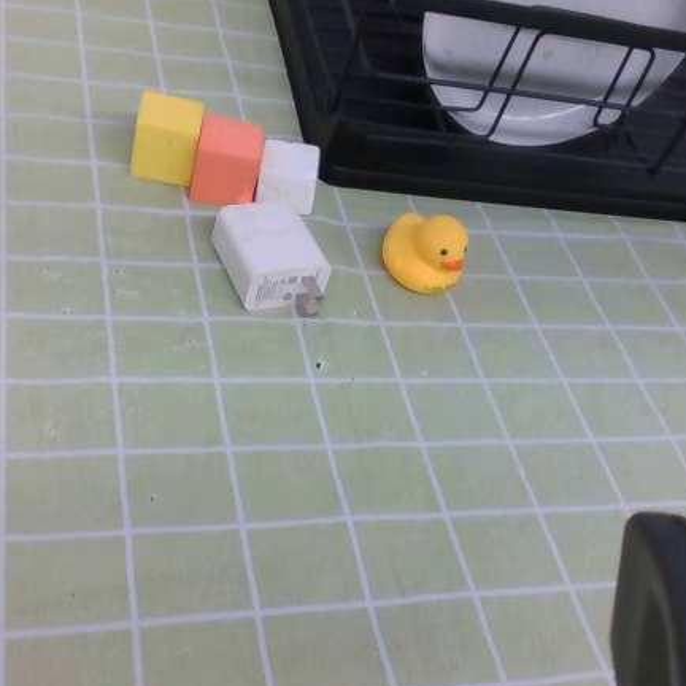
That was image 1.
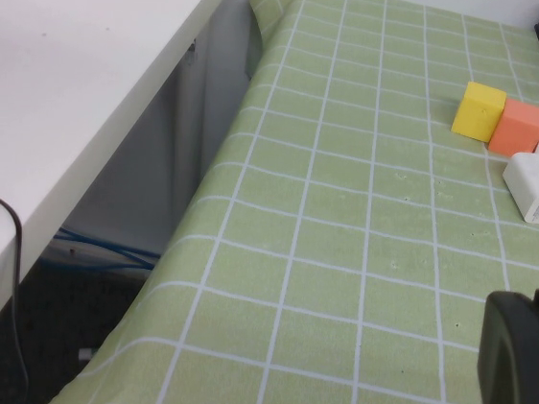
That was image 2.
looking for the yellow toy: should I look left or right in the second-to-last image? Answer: left
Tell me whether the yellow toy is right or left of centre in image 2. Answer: right
